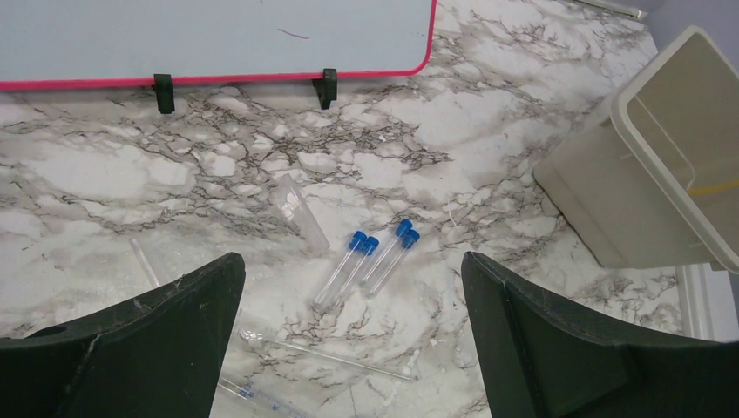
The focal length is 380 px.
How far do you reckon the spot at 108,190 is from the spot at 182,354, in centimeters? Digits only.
27.0
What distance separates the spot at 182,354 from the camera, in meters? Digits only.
0.098
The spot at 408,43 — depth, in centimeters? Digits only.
40.2
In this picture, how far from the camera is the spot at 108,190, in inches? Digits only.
12.0
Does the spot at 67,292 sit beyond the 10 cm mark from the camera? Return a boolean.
True
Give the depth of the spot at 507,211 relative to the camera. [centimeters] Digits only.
46.0
